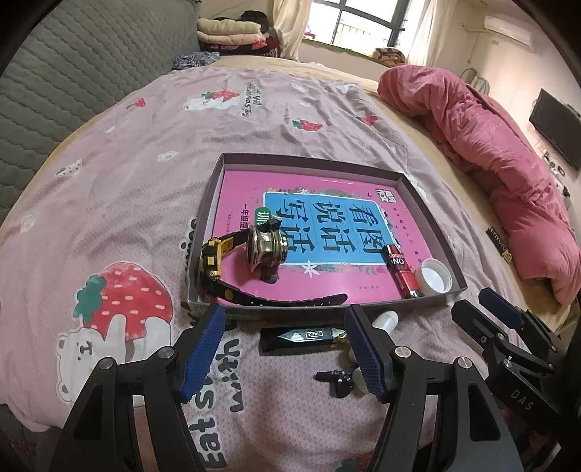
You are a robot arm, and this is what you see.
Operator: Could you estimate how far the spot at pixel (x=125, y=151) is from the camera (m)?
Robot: Roughly 0.302 m
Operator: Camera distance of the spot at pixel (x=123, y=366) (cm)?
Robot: Roughly 6.3 cm
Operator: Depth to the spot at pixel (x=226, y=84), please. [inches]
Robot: Roughly 22.0 in
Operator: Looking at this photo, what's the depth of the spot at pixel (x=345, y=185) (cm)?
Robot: Roughly 33.2 cm
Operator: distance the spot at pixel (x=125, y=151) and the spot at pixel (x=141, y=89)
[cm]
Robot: Roughly 45.1 cm
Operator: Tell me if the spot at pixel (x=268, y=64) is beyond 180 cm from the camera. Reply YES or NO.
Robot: NO
